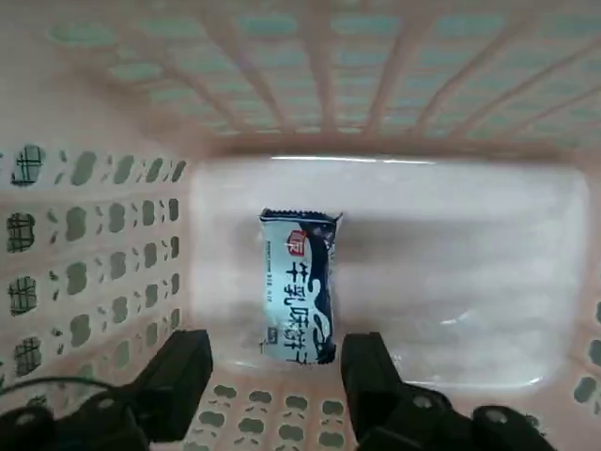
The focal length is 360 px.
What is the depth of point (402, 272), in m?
0.22
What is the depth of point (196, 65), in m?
0.10
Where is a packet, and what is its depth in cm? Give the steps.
Position in the image: (299, 239)
Edges: (294, 361), (300, 211)
Apparent size = √((300 - 294)² + (361 - 211)²) = 150 px
True size ≈ 8.7 cm
Distance from the camera = focal length × true size / apparent size = 360 × 8.7 / 150 = 20.9 cm
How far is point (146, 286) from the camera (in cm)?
19.0
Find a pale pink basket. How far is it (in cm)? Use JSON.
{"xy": [437, 121], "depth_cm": 16.4}
